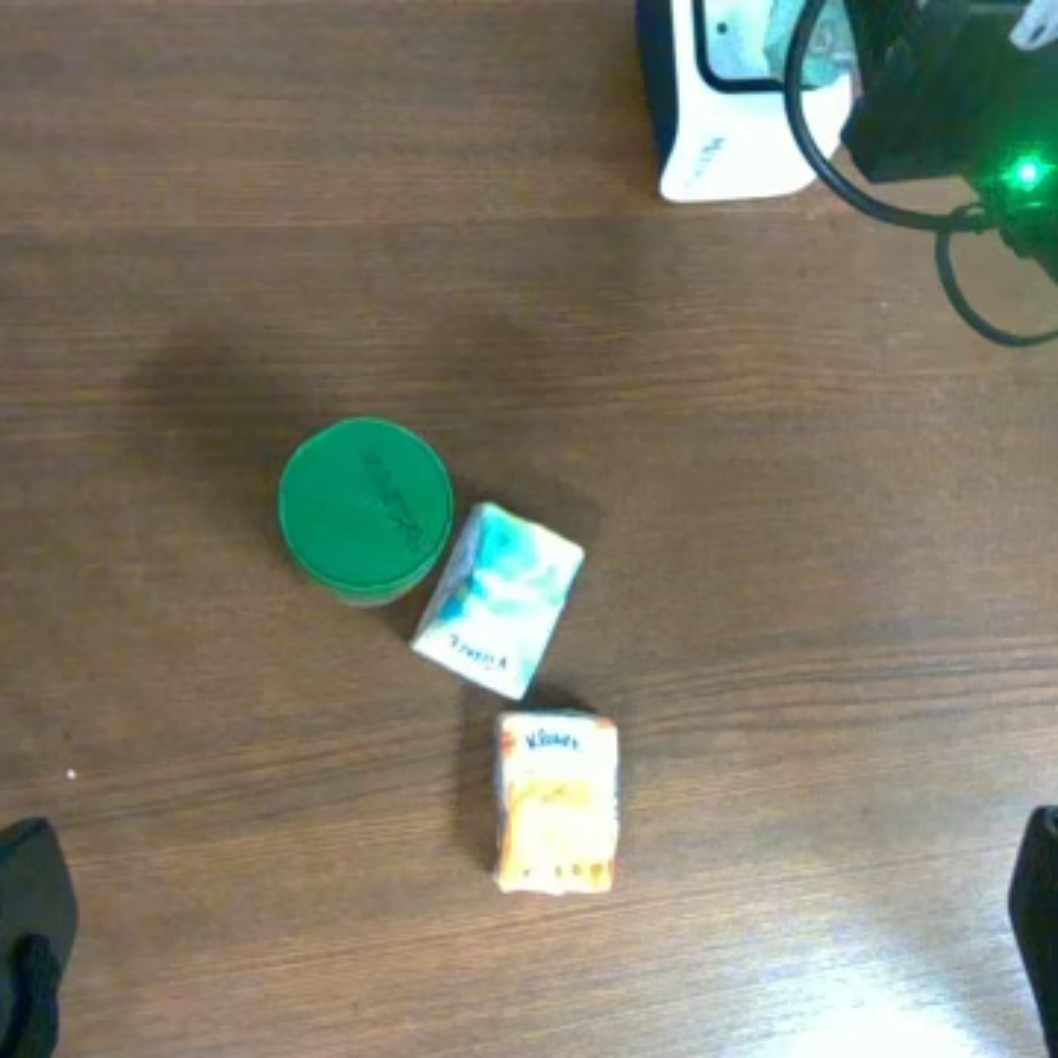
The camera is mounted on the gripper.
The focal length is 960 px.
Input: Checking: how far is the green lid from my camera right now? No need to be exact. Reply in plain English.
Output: The scene depth at the green lid is 14 in.
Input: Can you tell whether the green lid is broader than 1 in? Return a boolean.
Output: True
